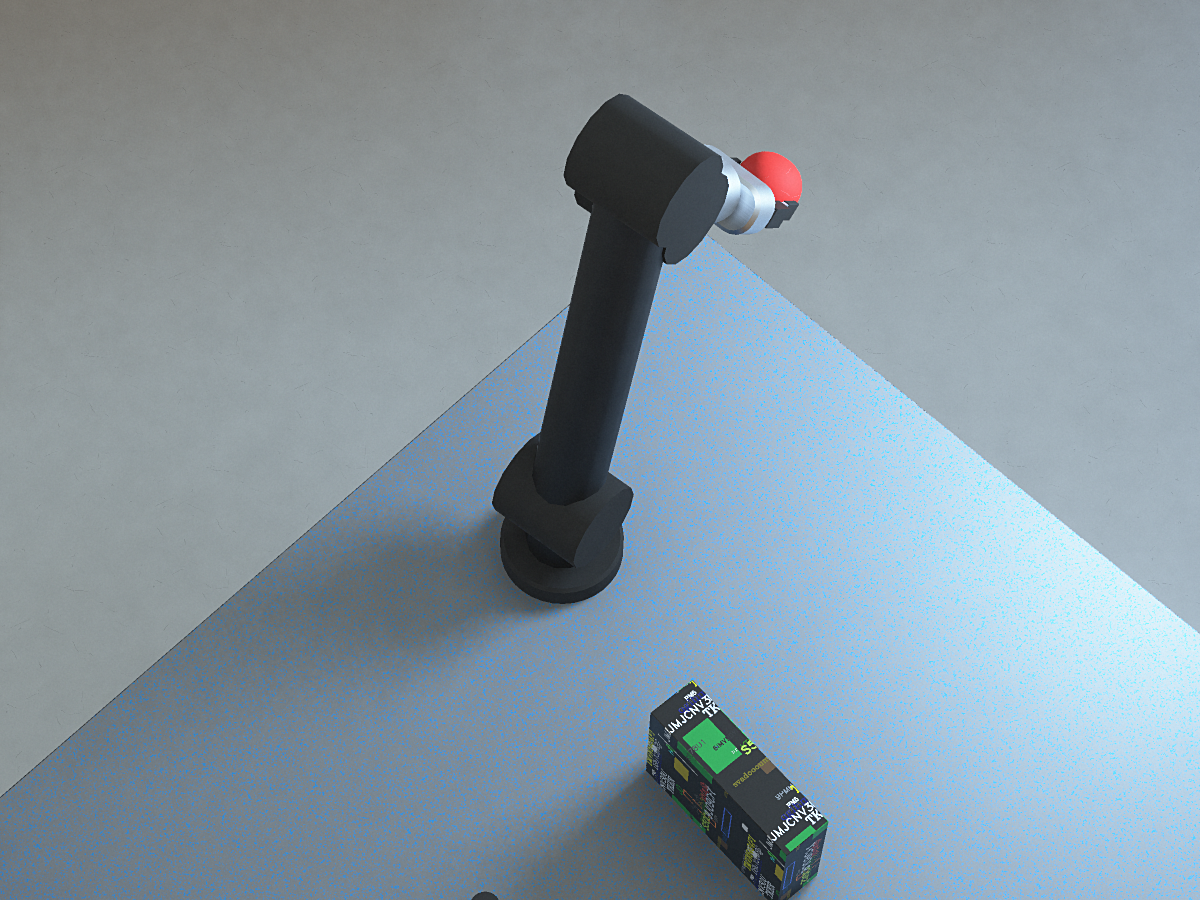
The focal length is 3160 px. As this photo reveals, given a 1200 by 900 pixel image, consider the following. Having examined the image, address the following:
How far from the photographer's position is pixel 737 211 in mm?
3350

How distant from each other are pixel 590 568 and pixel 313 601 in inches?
12.53

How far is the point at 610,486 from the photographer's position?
11.454 ft

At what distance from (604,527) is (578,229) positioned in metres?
1.491

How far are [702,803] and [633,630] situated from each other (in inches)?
10.23

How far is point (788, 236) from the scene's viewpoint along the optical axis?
4947 millimetres

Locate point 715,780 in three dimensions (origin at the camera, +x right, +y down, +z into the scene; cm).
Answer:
(12.2, 34.9, 334.0)

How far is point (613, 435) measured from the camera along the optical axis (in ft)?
11.191

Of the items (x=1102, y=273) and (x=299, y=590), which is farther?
(x=1102, y=273)

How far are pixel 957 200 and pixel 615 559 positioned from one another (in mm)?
1577

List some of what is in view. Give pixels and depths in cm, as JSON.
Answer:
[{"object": "box", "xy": [735, 793], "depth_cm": 333.3}]

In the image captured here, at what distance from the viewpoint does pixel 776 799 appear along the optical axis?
3.331 m

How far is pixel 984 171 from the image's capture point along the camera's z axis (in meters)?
5.014

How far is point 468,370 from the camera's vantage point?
4.817 m

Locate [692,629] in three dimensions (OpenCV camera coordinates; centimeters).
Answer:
(10.5, 20.4, 359.8)

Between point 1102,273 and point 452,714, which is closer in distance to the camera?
point 452,714

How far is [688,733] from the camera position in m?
3.366

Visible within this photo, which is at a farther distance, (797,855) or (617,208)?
(797,855)
